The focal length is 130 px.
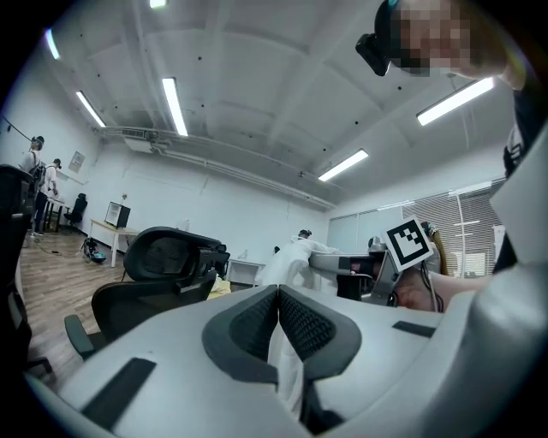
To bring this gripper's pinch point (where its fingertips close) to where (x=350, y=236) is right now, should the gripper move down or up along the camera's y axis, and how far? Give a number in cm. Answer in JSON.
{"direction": "down", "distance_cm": 37.7}

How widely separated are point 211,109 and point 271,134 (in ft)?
5.048

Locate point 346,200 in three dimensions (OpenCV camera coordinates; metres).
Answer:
(2.133, -0.590, 3.564)

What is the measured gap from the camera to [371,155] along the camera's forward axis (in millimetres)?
2562

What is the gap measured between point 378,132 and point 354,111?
0.690 metres

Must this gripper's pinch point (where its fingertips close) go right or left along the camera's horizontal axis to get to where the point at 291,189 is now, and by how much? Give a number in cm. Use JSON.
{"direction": "right", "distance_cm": 41.2}

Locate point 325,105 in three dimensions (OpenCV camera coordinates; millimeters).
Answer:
(956, -2166, 1869)

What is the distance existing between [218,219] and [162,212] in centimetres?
150.4

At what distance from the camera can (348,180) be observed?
11.848 feet

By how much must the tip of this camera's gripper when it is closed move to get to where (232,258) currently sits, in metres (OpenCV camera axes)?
(-1.016, 0.863, 2.807)

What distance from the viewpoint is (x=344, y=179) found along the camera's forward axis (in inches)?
147.31

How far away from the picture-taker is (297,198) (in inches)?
158.05

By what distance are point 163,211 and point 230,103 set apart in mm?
3007

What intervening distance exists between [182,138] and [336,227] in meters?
5.049

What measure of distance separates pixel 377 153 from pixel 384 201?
3.890 ft

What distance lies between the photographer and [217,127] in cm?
275.8

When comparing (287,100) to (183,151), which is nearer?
(287,100)

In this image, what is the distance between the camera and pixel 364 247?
2649 mm

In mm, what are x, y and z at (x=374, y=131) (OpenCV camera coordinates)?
(2044, -1833, 1950)

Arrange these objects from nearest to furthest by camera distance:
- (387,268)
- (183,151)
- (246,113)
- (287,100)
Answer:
(387,268)
(287,100)
(246,113)
(183,151)

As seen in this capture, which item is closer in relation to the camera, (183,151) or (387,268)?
(387,268)

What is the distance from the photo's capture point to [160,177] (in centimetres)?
272.2

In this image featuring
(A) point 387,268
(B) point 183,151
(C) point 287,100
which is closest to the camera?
(A) point 387,268

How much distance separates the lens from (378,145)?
88.22 inches

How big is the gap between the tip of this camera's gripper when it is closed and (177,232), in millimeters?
317

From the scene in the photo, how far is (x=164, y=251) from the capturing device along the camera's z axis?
0.299 metres

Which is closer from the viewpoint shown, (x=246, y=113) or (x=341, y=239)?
(x=246, y=113)
